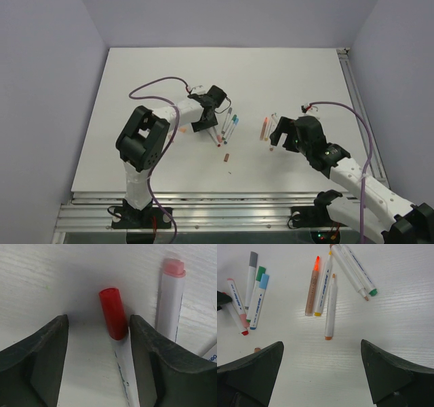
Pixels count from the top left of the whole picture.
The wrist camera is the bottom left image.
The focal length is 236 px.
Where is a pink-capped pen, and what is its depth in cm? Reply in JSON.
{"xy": [171, 296], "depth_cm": 14.4}
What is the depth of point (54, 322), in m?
0.126
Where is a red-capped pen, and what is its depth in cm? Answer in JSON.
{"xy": [113, 313], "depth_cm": 14.3}
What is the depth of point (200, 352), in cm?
16.1
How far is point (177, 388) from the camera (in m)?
0.051
